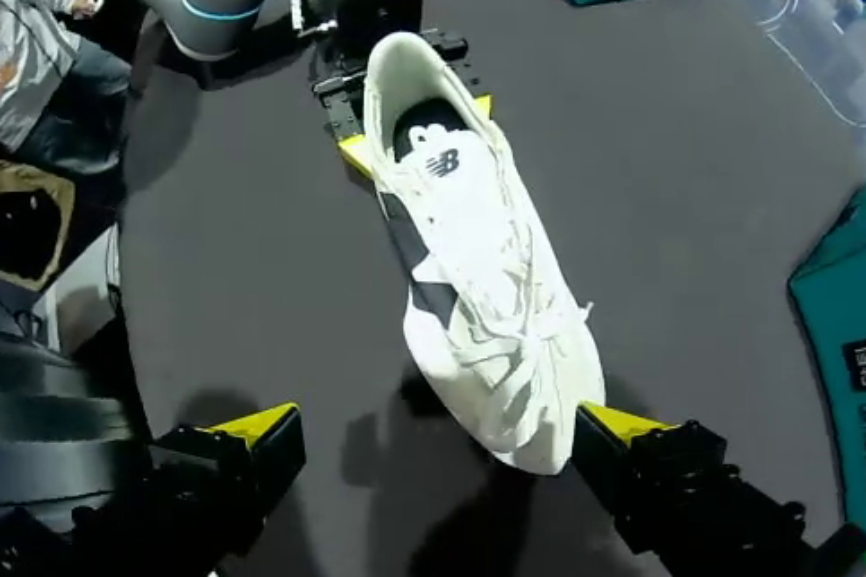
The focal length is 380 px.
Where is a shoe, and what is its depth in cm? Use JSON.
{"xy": [499, 341], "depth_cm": 18.4}
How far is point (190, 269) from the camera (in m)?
0.304
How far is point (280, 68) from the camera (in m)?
0.364
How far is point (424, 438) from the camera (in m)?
0.254
